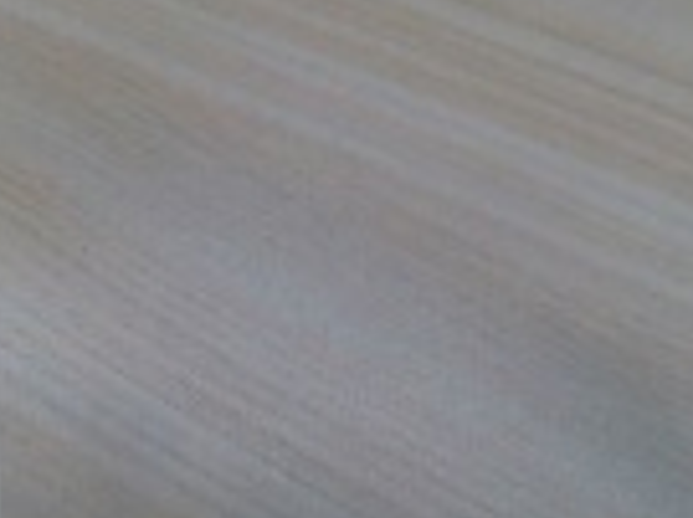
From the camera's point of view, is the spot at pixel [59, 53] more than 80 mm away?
Yes
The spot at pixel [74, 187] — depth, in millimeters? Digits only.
155
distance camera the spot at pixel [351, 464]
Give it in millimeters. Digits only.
137
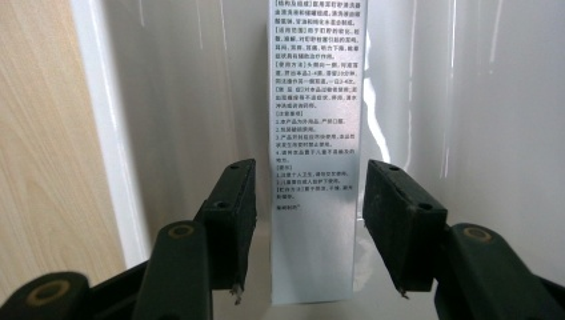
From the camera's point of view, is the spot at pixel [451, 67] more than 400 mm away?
No
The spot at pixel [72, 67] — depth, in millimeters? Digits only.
183
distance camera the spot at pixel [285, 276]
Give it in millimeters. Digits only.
99
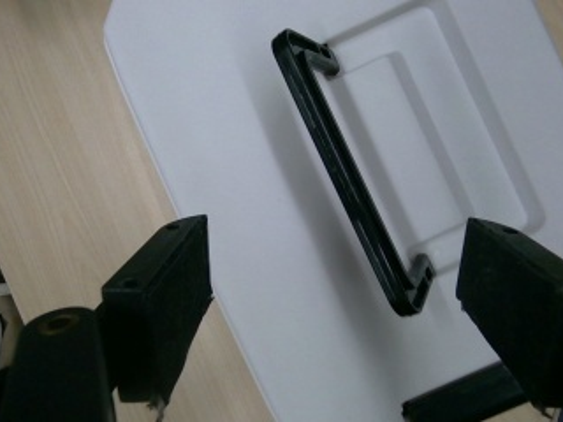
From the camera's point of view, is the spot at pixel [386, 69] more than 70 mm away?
Yes
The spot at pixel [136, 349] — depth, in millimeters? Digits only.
70
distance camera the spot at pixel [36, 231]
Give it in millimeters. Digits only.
323
